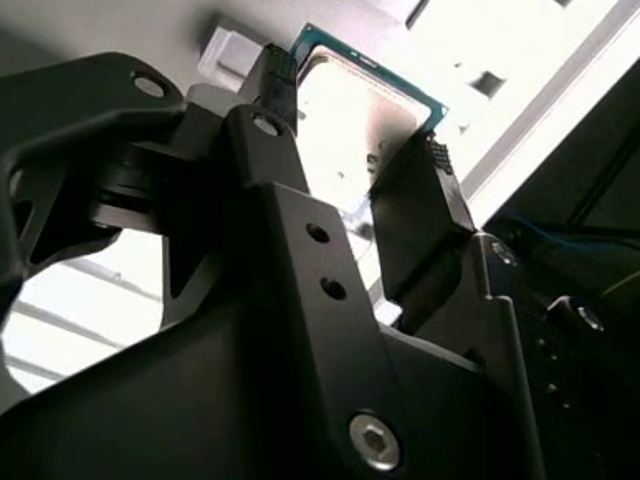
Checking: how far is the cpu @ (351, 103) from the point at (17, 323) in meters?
0.233 m
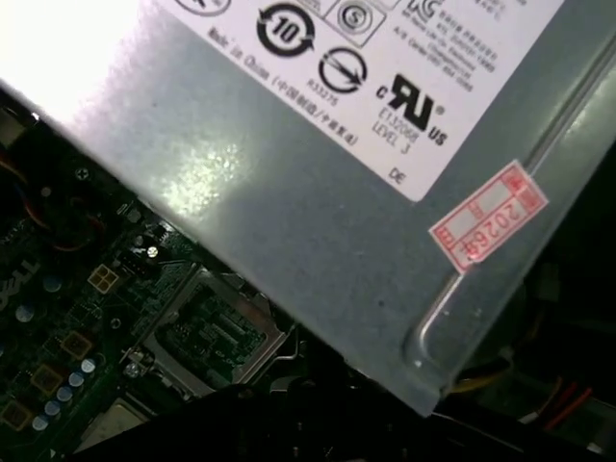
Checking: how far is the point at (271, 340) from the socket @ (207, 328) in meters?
0.031 m
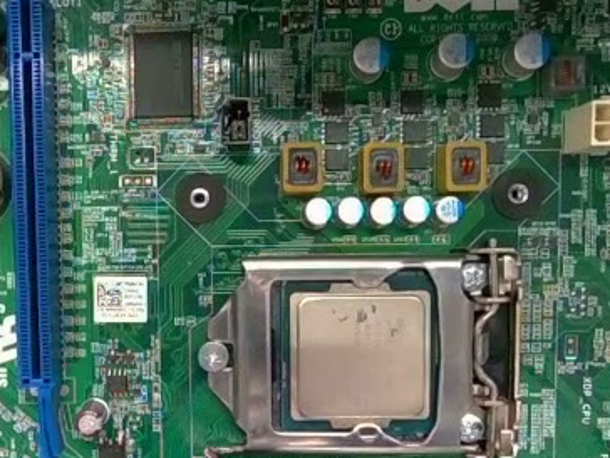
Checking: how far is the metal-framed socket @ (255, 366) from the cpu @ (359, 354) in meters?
0.024 m
